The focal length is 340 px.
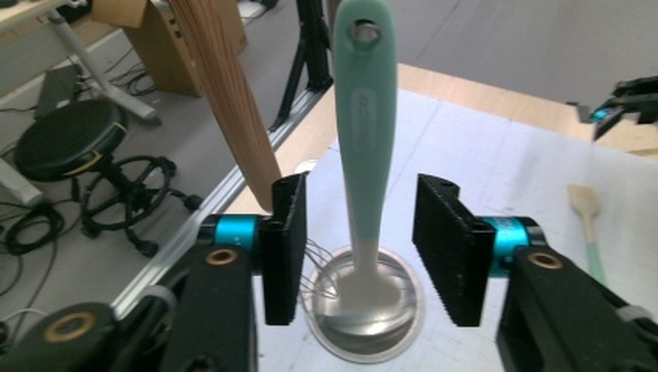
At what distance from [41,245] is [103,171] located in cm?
45.3

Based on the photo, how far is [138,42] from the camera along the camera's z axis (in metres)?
1.522

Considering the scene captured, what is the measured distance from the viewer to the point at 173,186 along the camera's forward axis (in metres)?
1.367

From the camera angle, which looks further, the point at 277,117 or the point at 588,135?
the point at 277,117

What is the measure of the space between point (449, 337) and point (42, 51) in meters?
1.889

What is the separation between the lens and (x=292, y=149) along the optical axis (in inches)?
23.88

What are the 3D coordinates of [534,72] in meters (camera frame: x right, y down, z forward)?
(0.973, -0.540, 1.586)

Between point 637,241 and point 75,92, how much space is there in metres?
2.232

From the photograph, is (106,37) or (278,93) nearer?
(278,93)

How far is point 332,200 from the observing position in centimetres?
51.4

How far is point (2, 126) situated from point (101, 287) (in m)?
1.244

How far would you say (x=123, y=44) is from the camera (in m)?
2.075

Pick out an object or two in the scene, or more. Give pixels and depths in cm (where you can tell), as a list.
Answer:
- green handle [365, 132]
- wooden handle [225, 93]: 11.9 cm

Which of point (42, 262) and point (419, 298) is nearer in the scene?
point (419, 298)

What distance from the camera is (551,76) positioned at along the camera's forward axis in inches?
61.29

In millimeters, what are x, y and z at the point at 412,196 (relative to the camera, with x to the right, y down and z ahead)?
(124, 15, 507)

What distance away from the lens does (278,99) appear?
162.9cm

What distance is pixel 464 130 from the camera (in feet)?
1.886
